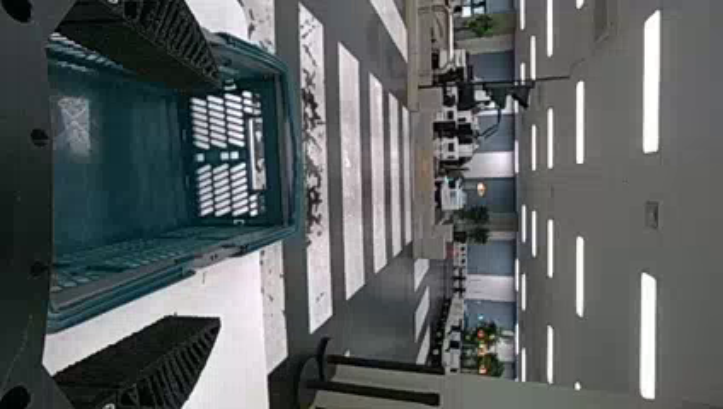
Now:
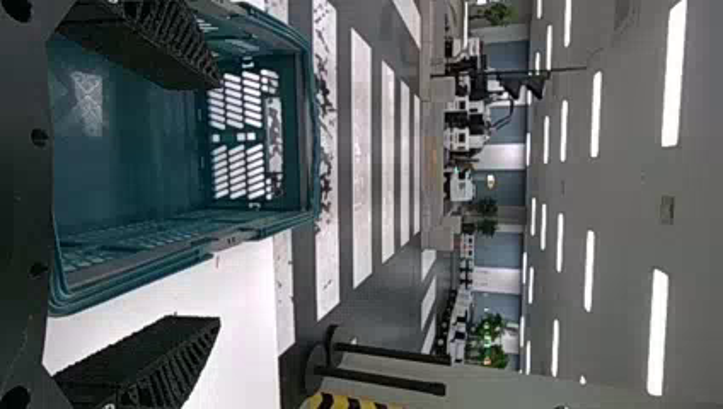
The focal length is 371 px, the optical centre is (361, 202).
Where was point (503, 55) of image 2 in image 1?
[490, 65]
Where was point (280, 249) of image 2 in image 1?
[271, 263]
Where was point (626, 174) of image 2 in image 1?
[611, 180]
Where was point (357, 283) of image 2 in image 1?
[349, 295]
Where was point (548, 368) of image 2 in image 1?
[544, 375]
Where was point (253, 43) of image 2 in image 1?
[233, 68]
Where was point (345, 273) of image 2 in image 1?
[337, 285]
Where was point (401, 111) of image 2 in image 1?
[390, 123]
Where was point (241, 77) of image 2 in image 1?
[223, 99]
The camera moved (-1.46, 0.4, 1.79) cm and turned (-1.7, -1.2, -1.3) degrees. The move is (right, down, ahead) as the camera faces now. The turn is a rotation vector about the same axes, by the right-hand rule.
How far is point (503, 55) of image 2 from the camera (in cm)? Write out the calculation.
Same point in image 1: (490, 65)
Lens distortion: small
Without the rotation = (490, 65) rotated by (1.7, 1.2, 1.3) degrees = (504, 54)
Disparity in x = 504 − 503 = 1 px, too small to triangulate
Estimated depth ≈ 1296.6 cm
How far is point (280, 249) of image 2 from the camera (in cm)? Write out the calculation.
Same point in image 1: (271, 263)
Lens distortion: small
Without the rotation = (271, 263) rotated by (1.7, 1.2, 1.3) degrees = (278, 250)
Disparity in x = 278 − 280 = -2 px, too small to triangulate
Estimated depth ≈ 210.8 cm
